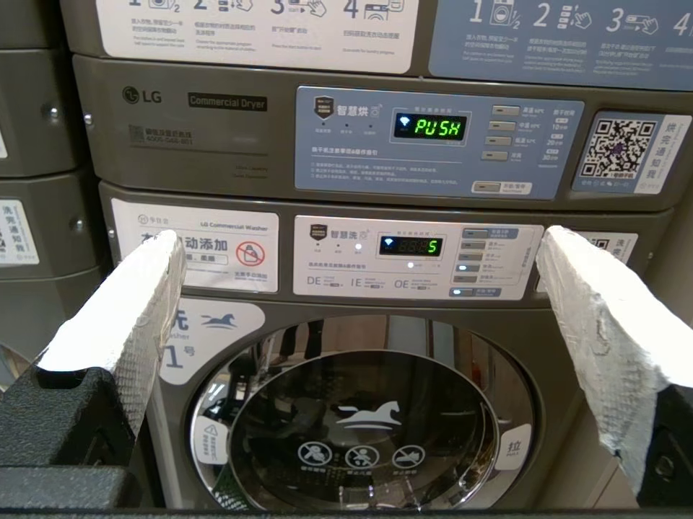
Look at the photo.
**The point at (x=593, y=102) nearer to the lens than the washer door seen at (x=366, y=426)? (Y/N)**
Y

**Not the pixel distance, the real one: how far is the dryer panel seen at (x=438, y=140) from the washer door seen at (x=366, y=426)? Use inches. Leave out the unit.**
17.4

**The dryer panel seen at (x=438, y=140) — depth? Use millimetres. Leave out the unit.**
468

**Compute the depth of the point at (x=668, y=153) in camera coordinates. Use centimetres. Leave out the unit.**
50.5

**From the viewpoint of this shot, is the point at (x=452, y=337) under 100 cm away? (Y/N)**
Y

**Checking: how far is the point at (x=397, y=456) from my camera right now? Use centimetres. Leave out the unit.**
73.9

